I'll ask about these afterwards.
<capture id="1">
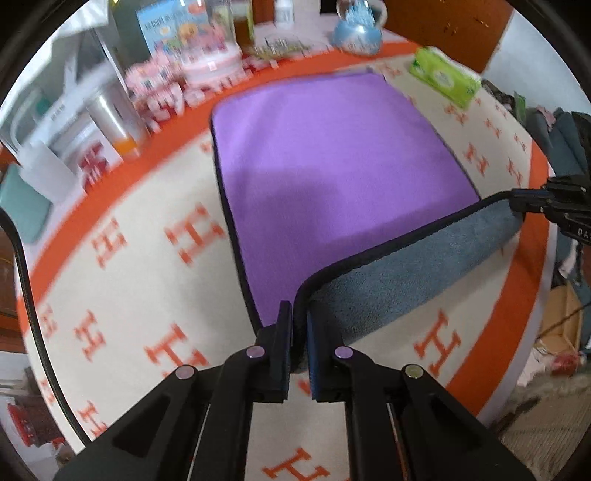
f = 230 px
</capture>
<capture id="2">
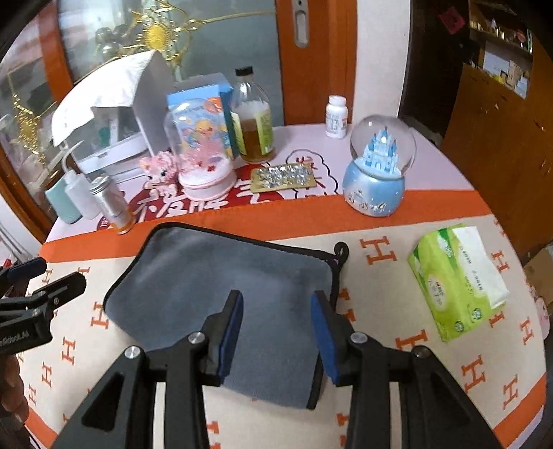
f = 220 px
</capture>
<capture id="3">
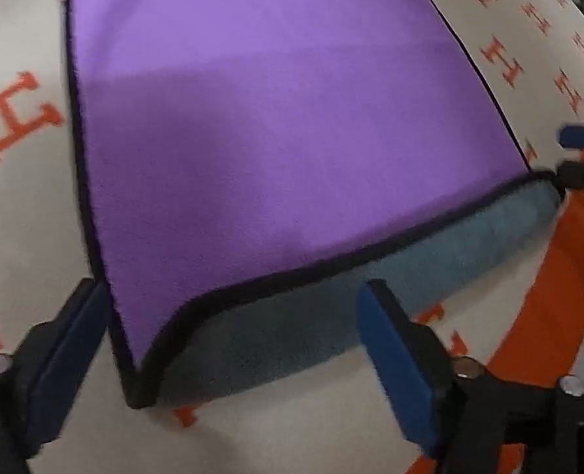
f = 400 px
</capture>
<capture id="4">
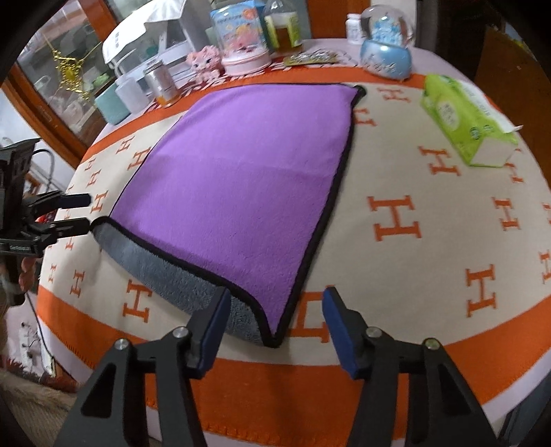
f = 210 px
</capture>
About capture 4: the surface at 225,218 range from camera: 0.198 metres
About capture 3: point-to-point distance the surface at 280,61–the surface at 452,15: 0.206 metres
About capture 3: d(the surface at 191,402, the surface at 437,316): 0.135 metres
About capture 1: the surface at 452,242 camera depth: 0.141 metres
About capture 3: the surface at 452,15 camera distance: 0.308 metres
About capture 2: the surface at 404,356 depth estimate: 0.063 metres
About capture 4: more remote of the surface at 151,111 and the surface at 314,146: the surface at 151,111
